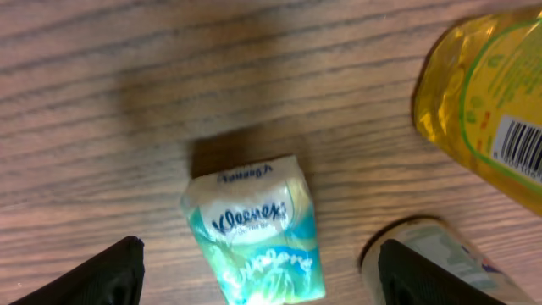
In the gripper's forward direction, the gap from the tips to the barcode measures 6 mm.
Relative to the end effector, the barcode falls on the right.
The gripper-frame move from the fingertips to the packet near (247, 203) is 8 mm left, 8 mm up and 17 mm forward.
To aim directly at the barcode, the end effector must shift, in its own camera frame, up.
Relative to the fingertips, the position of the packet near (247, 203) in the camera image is higher.
